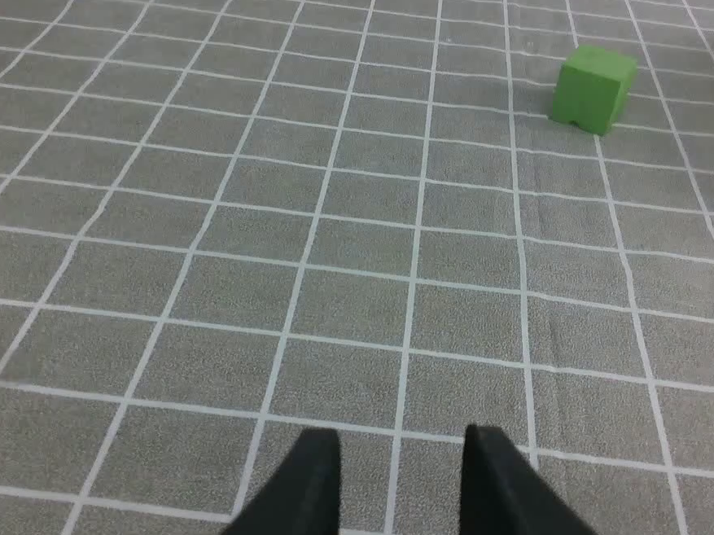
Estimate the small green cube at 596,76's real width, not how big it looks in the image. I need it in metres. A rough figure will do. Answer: Close to 0.04 metres.
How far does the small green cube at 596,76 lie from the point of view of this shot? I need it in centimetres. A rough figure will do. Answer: It's roughly 41 centimetres from the lens.
